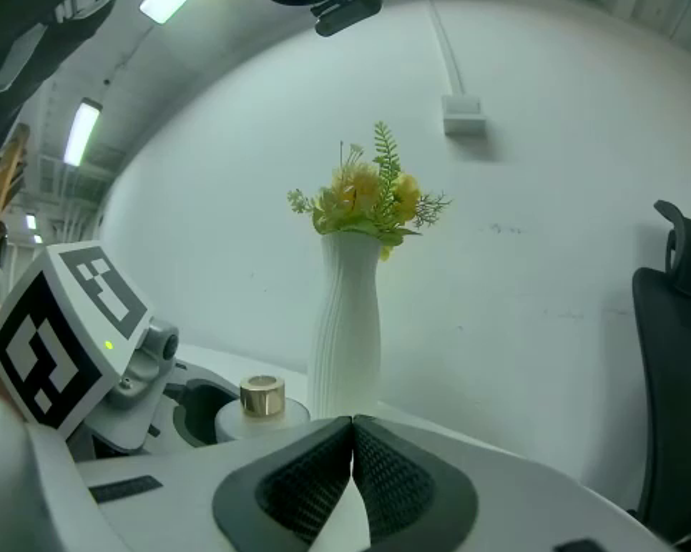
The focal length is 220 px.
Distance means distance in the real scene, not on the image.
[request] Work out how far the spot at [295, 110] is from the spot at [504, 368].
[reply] About 0.836 m.
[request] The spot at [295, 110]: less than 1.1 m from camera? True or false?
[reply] True.
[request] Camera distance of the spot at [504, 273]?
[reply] It's 0.340 m away.
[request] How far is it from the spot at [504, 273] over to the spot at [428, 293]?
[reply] Around 0.148 m, point to point.
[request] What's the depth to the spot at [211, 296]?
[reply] Somewhere near 0.638 m.
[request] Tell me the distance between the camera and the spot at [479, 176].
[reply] Its depth is about 0.370 m.
